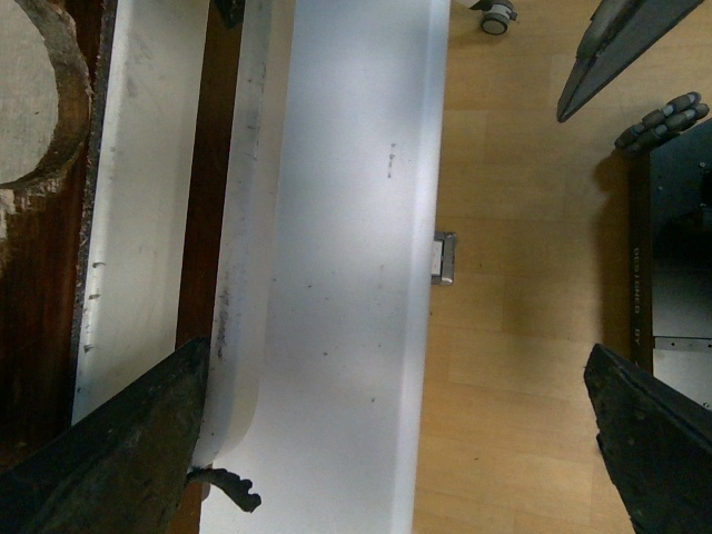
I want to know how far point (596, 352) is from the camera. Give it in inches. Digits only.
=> 3.7
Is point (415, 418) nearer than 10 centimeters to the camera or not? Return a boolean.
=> False
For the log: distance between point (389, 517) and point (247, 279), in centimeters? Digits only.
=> 20.0
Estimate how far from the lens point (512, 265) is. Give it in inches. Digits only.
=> 36.2
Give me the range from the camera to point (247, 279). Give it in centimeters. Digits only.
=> 9.7
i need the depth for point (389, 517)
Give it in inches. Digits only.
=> 9.5
